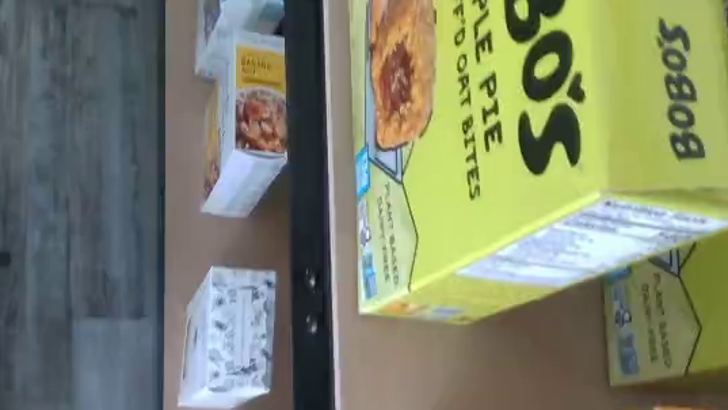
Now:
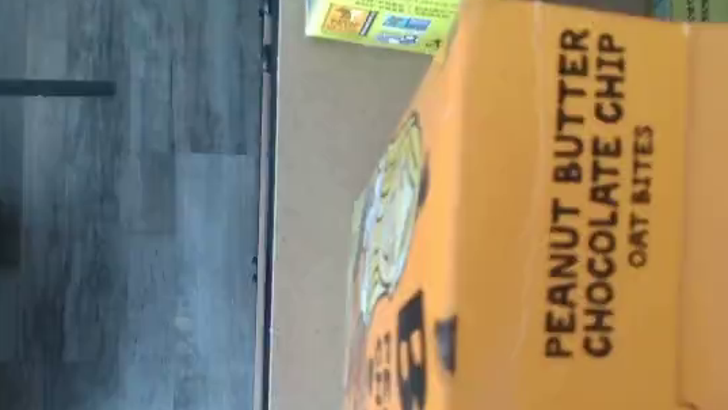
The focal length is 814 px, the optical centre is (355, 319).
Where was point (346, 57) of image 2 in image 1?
[389, 327]
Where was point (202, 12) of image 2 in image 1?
[98, 187]
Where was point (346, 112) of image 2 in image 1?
[392, 369]
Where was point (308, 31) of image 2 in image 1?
[362, 311]
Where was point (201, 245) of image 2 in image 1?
[99, 408]
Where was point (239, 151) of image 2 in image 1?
[137, 315]
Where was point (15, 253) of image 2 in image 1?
out of view
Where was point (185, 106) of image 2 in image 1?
[82, 274]
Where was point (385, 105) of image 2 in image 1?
[420, 363]
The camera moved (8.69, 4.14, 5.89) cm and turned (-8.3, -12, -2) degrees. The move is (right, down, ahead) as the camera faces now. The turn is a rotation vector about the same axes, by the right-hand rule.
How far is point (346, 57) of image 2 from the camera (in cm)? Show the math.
Same point in image 1: (389, 327)
Lens distortion: small
Corrected for the turn = (389, 327) rotated by (8.3, 12, 2) degrees = (567, 211)
Shift in x = 567 − 346 = 221 px
Pixels from centre = 567 − 355 = 212 px
Depth = (focal length × move right − pixels from centre × move ahead) / shift = (814 × 8.69 − 212 × 5.89) / 221 = (7073.66 − 1248.68) / 221 = 5824.98 / 221 = 26.4 cm
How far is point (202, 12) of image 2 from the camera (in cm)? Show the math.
Same point in image 1: (98, 187)
Lens distortion: small
Corrected for the turn = (98, 187) rotated by (8.3, 12, 2) degrees = (278, 64)
Shift in x = 278 − 202 = 76 px
Pixels from centre = 278 − 355 = -77 px
Depth = (focal length × move right − pixels from centre × move ahead) / shift = (814 × 8.69 − (-77) × 5.89) / 76 = (7073.66 − (-453.53)) / 76 = 7527.19 / 76 = 99.0 cm
